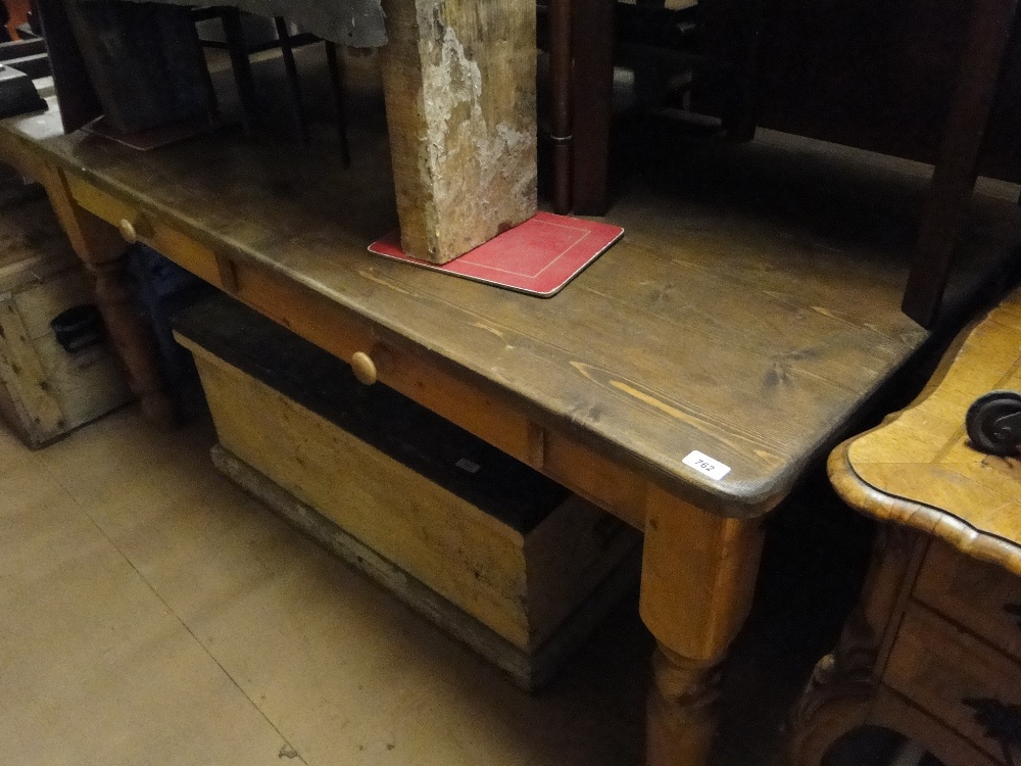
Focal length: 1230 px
Q1. Next: overall length of the turned table leg seen at (112, 295).
A1. about 0.64 metres

Q2. If you measured from the camera, would the turned table leg seen at (112, 295) or the table drawer seen at (388, 361) be closer?
A2. the table drawer

Q3. Jaw opening for the turned table leg seen at (112, 295)?
A3. about 0.08 metres

